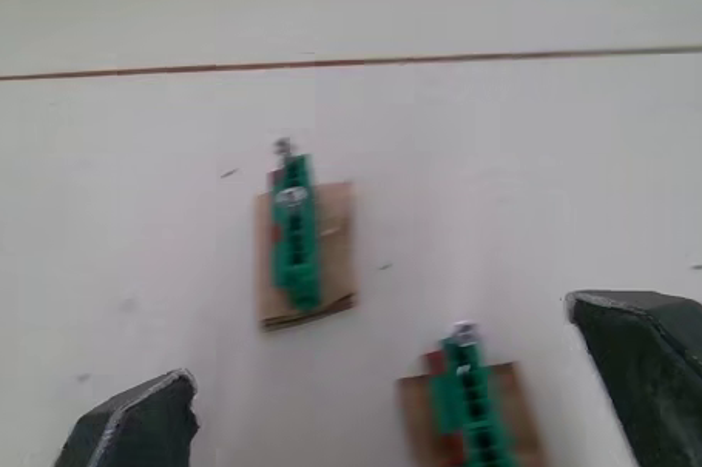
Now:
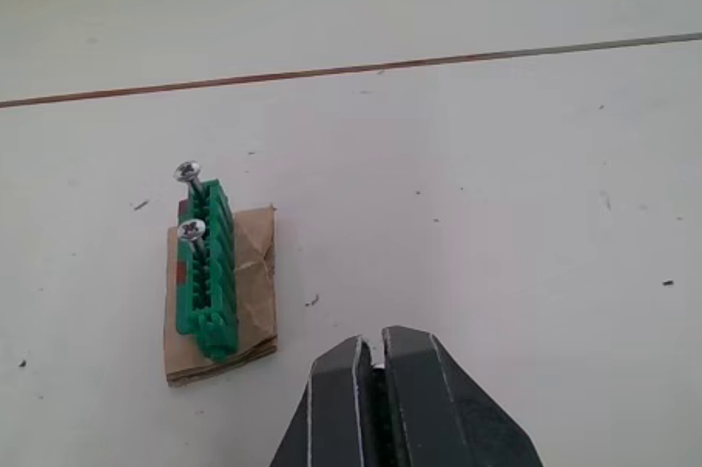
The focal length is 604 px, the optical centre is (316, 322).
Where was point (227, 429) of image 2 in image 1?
[314, 368]
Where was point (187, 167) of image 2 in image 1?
[283, 142]
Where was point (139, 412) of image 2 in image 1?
[237, 351]
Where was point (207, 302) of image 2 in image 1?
[301, 260]
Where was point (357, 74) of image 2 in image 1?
[421, 64]
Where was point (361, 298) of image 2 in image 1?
[429, 264]
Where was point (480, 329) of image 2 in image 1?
[532, 296]
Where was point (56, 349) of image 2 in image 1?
[160, 295]
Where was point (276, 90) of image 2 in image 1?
[348, 75]
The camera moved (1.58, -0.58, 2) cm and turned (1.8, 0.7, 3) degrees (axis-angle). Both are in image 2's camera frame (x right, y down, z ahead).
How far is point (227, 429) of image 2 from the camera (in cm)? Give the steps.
Match in image 1: (314, 368)
Lens distortion: small
Without the rotation = (314, 368) rotated by (-1.8, -0.7, -3) degrees = (310, 387)
Shift in x = 310 - 227 = 83 px
Pixels from centre = 310 - 316 = -6 px
Depth = (focal length × move right - pixels from centre × move ahead) / shift = (604 × 1.58 - (-6) × 2) / 83 = (954.32 - (-12)) / 83 = 966.32 / 83 = 11.6 cm
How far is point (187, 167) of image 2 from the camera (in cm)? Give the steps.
Match in image 1: (283, 142)
Lens distortion: small
Without the rotation = (283, 142) rotated by (-1.8, -0.7, -3) degrees = (267, 164)
Shift in x = 267 - 187 = 80 px
Pixels from centre = 267 - 316 = -49 px
Depth = (focal length × move right - pixels from centre × move ahead) / shift = (604 × 1.58 - (-49) × 2) / 80 = (954.32 - (-98)) / 80 = 1052.32 / 80 = 13.2 cm
